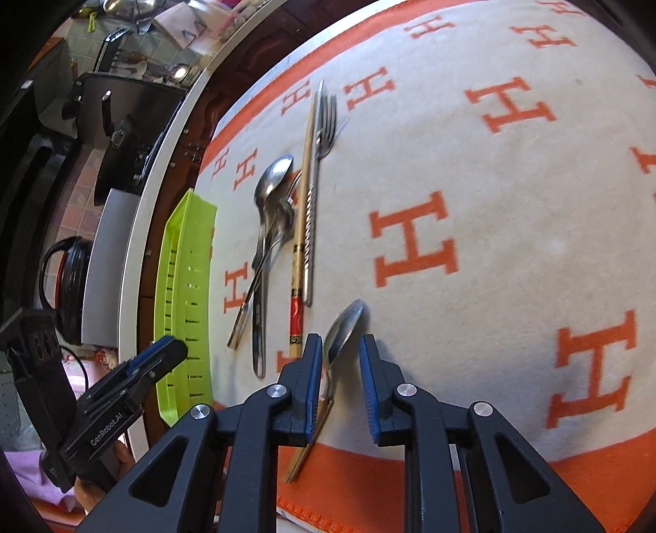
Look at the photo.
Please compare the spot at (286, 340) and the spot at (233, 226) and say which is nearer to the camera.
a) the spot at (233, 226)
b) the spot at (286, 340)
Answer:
b
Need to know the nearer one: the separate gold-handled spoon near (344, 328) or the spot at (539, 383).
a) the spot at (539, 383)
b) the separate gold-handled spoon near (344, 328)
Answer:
a
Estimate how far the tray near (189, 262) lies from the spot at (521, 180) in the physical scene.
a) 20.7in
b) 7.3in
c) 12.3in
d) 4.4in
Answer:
c
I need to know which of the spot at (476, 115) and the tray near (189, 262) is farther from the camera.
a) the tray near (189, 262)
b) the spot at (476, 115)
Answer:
a
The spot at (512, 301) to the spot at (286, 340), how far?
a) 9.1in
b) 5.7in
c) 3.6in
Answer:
b
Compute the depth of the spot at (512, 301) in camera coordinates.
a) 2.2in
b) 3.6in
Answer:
b
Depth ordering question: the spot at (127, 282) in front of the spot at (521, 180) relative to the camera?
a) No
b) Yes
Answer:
a
